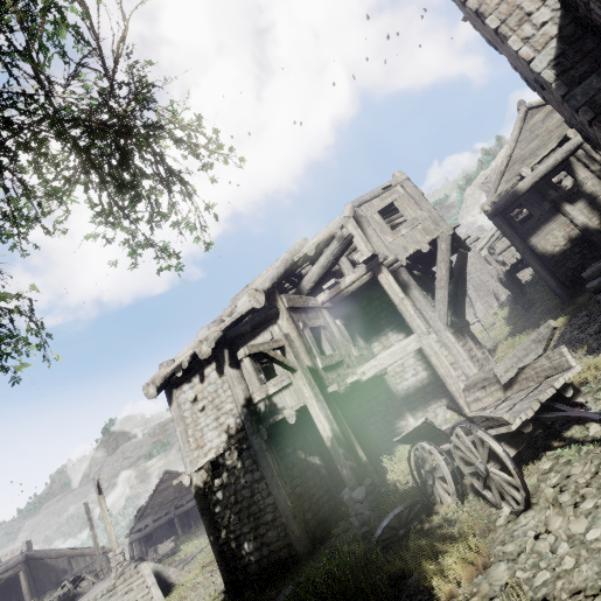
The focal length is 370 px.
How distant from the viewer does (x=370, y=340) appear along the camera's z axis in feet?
46.0

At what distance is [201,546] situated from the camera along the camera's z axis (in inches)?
1045

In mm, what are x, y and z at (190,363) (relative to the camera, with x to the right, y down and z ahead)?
(-3239, 1834, 11442)

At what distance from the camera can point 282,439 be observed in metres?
11.1

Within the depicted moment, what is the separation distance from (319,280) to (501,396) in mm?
7036

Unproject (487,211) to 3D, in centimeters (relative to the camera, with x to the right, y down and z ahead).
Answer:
(965, -460, 1857)

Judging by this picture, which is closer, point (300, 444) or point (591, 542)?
point (591, 542)

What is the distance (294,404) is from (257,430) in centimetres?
131

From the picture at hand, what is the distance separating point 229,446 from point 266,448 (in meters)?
1.26

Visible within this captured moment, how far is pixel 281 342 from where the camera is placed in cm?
878

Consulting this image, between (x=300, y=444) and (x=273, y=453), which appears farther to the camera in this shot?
(x=300, y=444)

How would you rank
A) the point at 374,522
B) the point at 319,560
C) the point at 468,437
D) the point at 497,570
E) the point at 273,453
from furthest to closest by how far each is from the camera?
the point at 273,453 → the point at 319,560 → the point at 374,522 → the point at 468,437 → the point at 497,570

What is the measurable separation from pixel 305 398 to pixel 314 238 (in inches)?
284

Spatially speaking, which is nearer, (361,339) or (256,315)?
(256,315)

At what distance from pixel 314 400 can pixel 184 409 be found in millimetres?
5506

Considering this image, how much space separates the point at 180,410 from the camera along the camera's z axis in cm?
1213

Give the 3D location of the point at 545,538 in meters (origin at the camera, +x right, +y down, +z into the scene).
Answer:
(2.57, 2.47, 4.00)

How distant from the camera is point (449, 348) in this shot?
12.5m

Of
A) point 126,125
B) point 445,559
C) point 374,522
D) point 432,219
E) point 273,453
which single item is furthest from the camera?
point 432,219

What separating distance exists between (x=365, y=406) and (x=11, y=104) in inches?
531

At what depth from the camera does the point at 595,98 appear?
758 centimetres

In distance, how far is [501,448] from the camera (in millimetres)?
4612

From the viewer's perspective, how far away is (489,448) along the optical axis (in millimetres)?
4768
